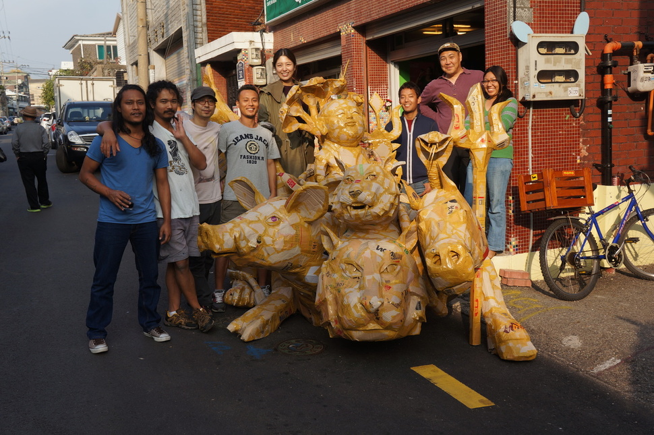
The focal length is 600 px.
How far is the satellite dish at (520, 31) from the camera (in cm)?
621.9
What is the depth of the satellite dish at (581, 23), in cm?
637.9
